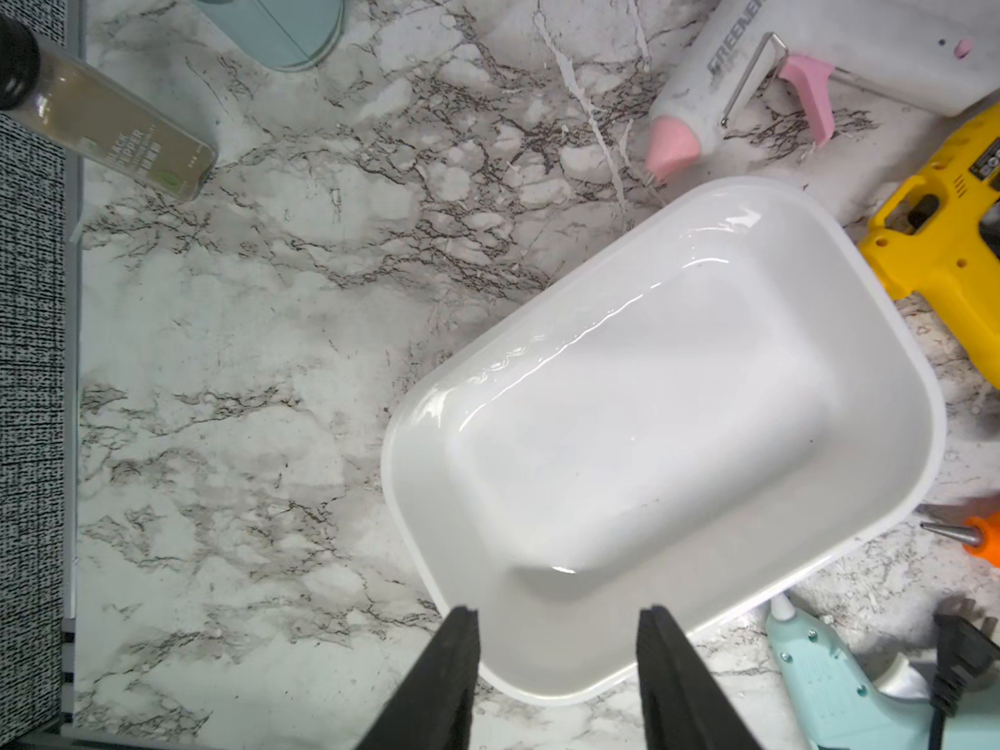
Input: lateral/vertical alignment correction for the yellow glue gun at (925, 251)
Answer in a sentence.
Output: That's 7.2 inches right and 2.0 inches up.
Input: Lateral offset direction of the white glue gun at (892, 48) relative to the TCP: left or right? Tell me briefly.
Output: My answer: right.
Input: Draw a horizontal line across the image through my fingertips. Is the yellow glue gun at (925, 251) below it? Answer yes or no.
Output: No.
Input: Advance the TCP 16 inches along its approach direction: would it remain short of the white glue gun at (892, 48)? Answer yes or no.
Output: no
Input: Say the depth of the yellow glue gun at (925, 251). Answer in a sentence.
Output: The yellow glue gun at (925, 251) sits about 8.1 inches away.
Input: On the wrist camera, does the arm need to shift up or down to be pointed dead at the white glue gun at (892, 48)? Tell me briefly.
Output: Up, in the image.
